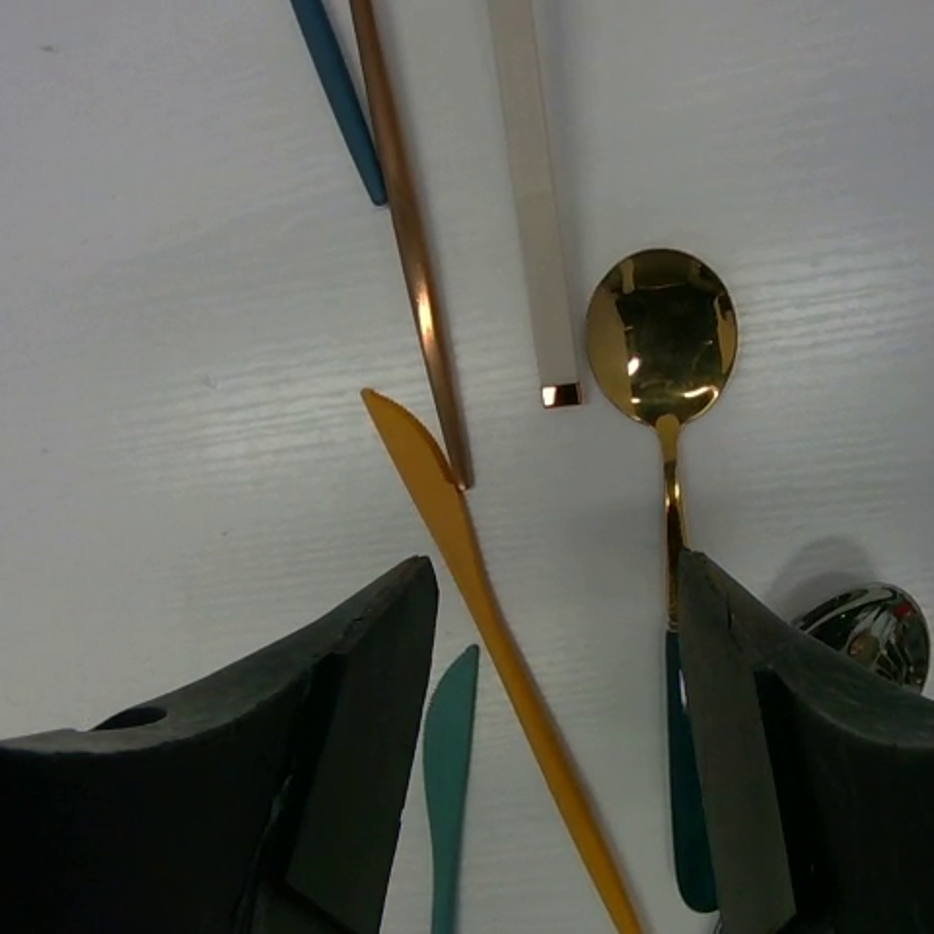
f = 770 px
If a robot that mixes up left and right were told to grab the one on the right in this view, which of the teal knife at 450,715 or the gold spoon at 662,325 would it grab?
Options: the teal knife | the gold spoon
the teal knife
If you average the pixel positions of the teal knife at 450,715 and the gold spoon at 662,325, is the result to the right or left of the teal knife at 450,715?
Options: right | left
right
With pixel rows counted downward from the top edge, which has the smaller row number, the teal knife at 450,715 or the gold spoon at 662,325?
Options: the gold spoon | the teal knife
the gold spoon
